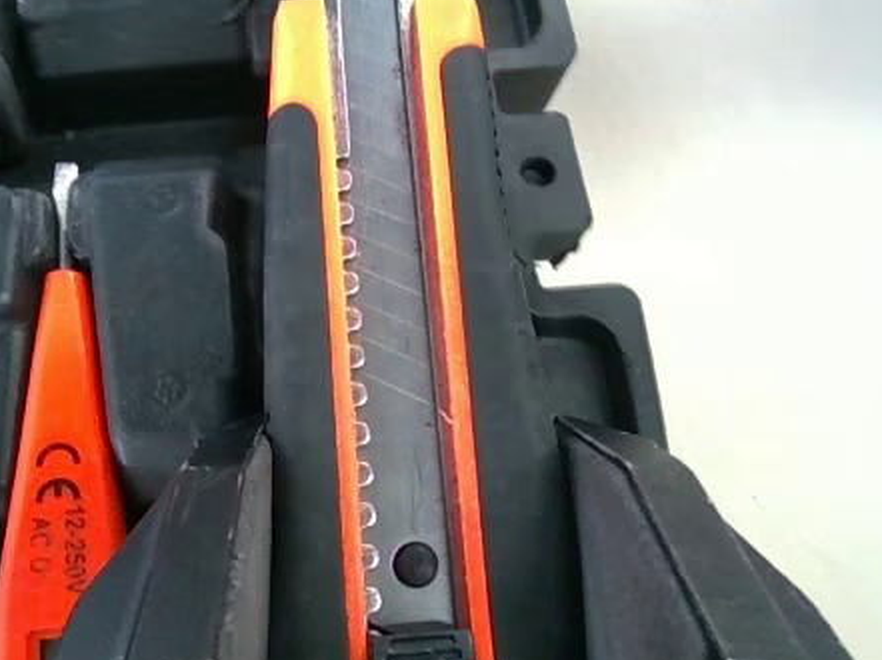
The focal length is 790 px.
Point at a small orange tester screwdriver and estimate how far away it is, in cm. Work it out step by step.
Position in the image: (67, 529)
Opposite edges: (15, 485), (120, 500)
Size in pixels = √((120 − 15)² + (500 − 485)²) = 106 px
Actual size ≈ 1.3 cm
Distance = focal length × actual size / size in pixels = 790 × 1.3 / 106 = 9.7 cm
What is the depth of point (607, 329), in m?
0.11
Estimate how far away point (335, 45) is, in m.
0.10
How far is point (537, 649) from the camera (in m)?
0.08
